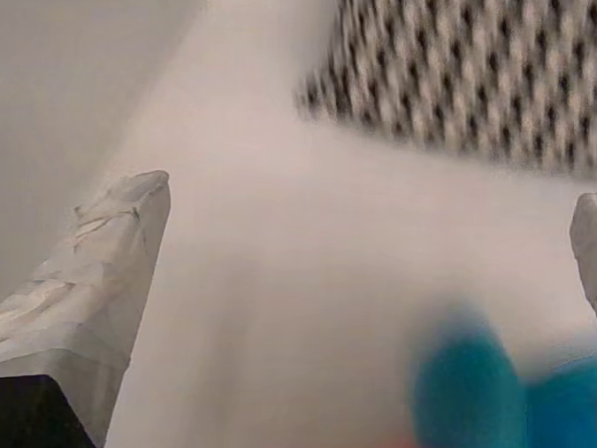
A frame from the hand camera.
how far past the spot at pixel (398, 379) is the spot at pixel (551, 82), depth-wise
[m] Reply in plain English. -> The spot at pixel (551, 82) is 0.120 meters farther back.
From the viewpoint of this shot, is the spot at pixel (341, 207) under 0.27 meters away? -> nope
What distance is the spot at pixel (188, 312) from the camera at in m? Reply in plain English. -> The camera is 0.292 meters from the spot at pixel (188, 312).
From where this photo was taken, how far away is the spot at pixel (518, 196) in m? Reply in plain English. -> Approximately 0.411 meters.
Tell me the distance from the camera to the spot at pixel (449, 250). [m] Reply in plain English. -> The spot at pixel (449, 250) sits about 0.356 meters away.
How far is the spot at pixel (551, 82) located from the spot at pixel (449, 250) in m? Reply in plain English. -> About 0.151 meters apart.
